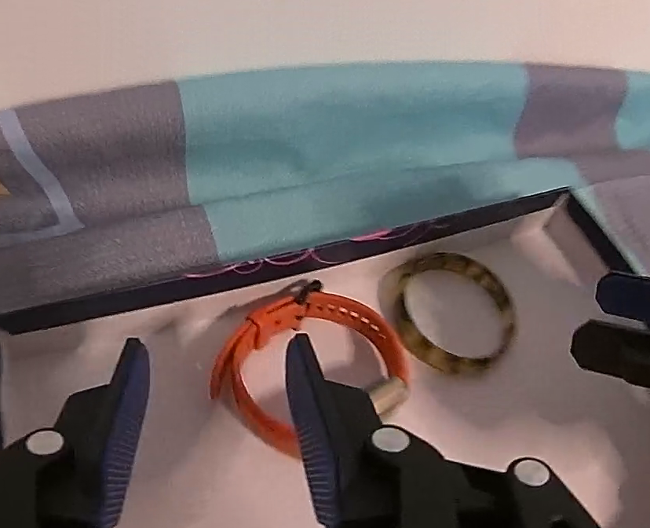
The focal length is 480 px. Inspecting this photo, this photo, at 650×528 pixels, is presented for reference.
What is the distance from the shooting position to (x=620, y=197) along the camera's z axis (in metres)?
0.31

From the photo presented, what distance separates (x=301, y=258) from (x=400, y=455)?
0.12m

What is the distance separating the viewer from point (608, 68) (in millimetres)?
386

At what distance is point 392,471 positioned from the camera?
78 millimetres

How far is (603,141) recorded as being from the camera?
40.7cm

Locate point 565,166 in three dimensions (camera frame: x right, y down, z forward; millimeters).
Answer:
(175, -63, 309)

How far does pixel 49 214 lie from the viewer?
0.748ft

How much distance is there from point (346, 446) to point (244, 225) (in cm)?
15.5

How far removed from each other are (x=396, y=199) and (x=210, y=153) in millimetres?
104

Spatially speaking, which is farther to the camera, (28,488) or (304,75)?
(304,75)

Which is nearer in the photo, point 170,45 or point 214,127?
point 170,45

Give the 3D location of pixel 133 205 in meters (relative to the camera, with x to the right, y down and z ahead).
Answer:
(-0.104, -0.032, 0.246)

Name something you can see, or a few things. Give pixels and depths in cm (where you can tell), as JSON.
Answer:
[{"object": "tortoiseshell bangle", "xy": [451, 312]}, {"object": "orange strap watch", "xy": [279, 319], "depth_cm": 18.9}]

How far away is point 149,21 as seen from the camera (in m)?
0.20

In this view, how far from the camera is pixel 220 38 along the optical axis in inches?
8.89

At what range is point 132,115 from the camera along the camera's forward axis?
21.7cm

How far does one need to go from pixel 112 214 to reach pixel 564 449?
0.842 feet

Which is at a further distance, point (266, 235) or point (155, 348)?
point (266, 235)
